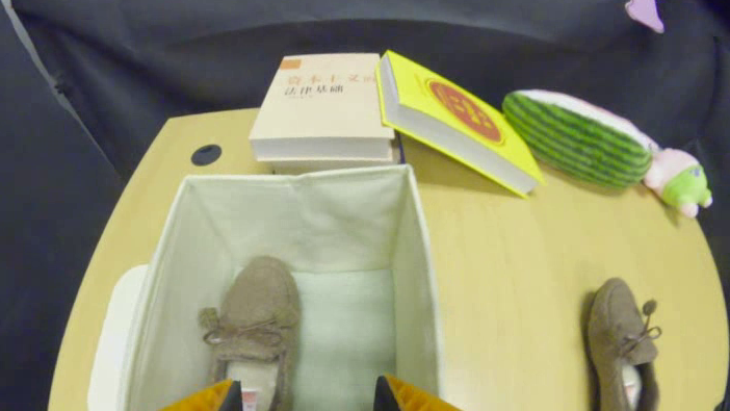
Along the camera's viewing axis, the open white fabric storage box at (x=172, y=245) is 22 cm out.
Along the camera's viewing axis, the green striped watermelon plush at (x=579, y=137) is 43 cm out.
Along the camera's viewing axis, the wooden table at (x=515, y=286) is 36 cm out.
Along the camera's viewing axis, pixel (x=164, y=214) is 45 cm out.
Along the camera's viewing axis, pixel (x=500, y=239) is 41 cm out.
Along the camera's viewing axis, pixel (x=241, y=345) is 27 cm out.
